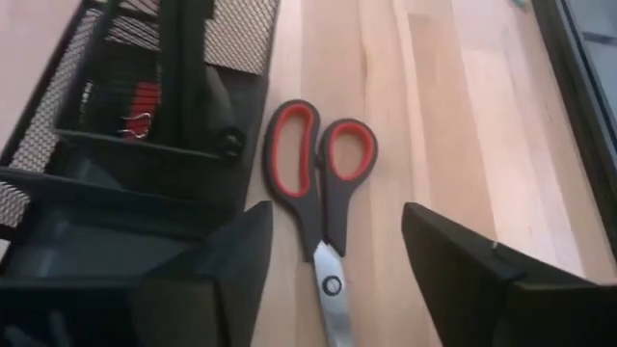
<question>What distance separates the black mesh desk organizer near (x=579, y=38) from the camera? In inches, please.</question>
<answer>11.2 inches</answer>
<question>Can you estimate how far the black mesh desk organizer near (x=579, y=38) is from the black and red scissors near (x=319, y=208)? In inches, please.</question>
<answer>11.8 inches</answer>
